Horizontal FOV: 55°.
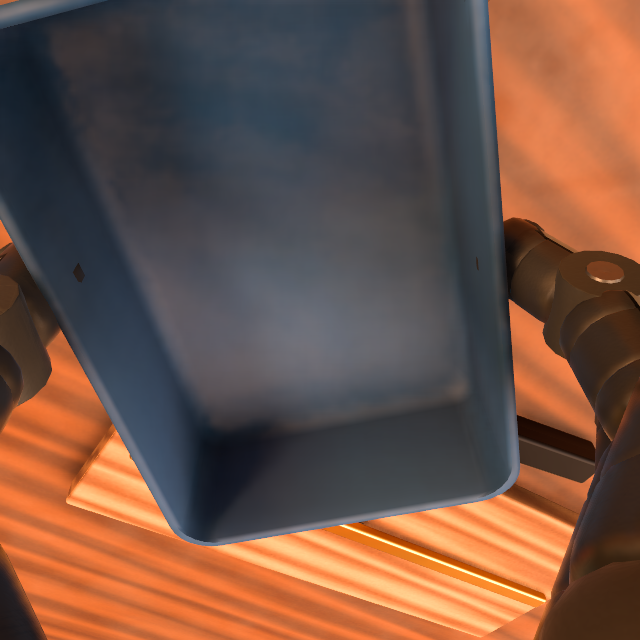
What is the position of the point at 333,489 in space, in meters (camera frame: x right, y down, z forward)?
(0.004, 0.046, 0.166)

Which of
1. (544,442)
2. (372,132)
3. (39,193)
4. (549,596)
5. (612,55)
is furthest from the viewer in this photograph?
(549,596)

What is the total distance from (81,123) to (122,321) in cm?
4.6

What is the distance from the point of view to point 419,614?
377 millimetres

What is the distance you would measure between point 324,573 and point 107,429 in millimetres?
149

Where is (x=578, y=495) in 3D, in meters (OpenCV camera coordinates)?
(0.139, 0.094, 0.328)

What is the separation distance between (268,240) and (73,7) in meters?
0.073

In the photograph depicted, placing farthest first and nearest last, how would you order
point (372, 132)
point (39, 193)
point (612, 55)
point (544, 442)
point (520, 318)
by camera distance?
point (544, 442)
point (520, 318)
point (612, 55)
point (372, 132)
point (39, 193)

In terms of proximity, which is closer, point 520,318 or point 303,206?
point 303,206

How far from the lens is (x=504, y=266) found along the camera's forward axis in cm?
11.9

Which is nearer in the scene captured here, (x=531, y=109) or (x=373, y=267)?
(x=373, y=267)

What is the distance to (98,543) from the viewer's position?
1.125ft

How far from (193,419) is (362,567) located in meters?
0.201

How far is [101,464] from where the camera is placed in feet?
0.913

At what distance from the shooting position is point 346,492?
16.4cm

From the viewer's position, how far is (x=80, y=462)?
11.75 inches

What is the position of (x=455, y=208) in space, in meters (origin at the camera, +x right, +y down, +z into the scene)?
(0.033, -0.027, 0.148)

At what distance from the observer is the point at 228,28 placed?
13.0cm

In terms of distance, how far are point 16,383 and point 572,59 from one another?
178 millimetres

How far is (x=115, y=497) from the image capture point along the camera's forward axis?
0.964ft

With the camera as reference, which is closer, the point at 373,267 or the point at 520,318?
the point at 373,267

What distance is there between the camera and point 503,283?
0.395ft

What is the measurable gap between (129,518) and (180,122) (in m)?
0.228
